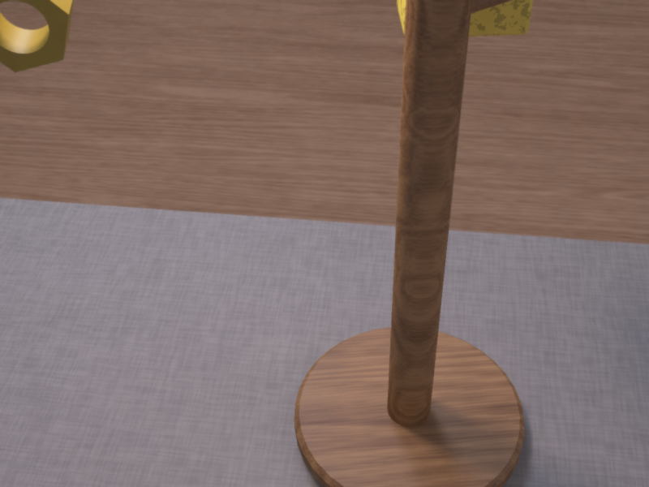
What distance is there between the spot at pixel column 121, row 192 and the spot at pixel column 248, row 81? I need it in centimeters. No need to be exact. Format: JSON
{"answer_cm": 51}
Can you tell how far the spot at pixel column 209, row 387 is from the camera? I need it in centimeters. No need to be exact. Format: JSON
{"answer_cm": 53}
What depth does the camera see the spot at pixel column 70, row 385 at? I need it in centimeters. No need to be exact. Format: JSON
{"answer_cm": 53}
What distance separates the spot at pixel column 466, row 477 from the camera? I need it in centimeters. No need to be exact. Format: JSON
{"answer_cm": 47}
How much distance lies between the spot at pixel column 478, row 372 and the spot at pixel column 513, row 17, point to point? I need it in centimeters. No need to be exact. Format: JSON
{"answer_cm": 22}
Would you say the spot at pixel column 513, row 17 lies more than 60 cm from where the camera is? Format: JSON
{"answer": false}
